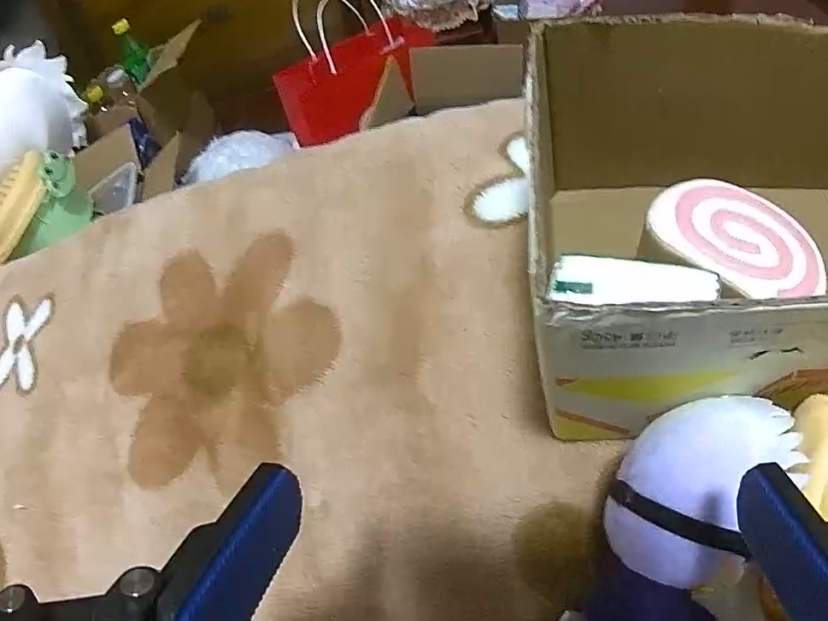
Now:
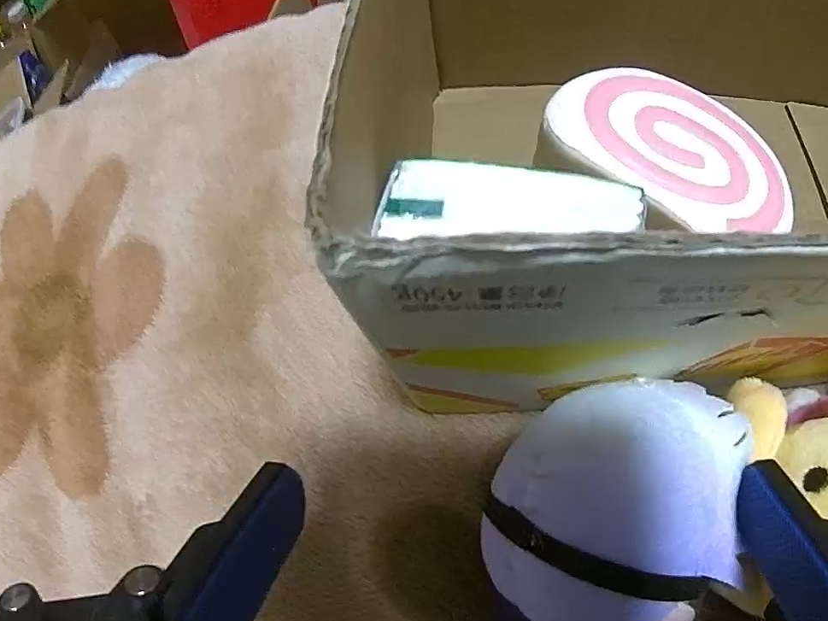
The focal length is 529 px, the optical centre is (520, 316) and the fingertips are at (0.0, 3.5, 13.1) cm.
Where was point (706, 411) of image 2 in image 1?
[766, 421]
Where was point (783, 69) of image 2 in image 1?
[825, 162]
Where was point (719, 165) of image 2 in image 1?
[771, 251]
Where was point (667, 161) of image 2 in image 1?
[733, 250]
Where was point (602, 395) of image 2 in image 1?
[697, 406]
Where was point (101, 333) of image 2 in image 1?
[275, 373]
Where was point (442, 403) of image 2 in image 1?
[572, 428]
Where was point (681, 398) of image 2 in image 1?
[749, 406]
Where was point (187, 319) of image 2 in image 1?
[363, 365]
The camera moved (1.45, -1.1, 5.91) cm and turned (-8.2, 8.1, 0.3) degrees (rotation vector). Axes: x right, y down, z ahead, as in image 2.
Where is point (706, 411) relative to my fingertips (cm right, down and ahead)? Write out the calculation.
Same point in image 1: (766, 421)
Lens distortion: too large to triangulate
Estimated depth ≈ 11.7 cm
Right of the camera ≈ 4.3 cm
Down from the camera ≈ 2.2 cm
From the fingertips = (right, down, depth) − fingertips = (4.3, 2.2, 11.7) − (0.0, 3.5, 13.1) = (4.3, -1.3, -1.4) cm
Between the fingers? maybe
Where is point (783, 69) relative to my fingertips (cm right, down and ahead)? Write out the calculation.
Same point in image 1: (825, 162)
Lens distortion: too large to triangulate
Estimated depth ≈ 20.1 cm
Right of the camera ≈ 12.1 cm
Down from the camera ≈ -11.3 cm
From the fingertips = (right, down, depth) − fingertips = (12.1, -11.3, 20.1) − (0.0, 3.5, 13.1) = (12.1, -14.8, 7.0) cm
Between the fingers? no
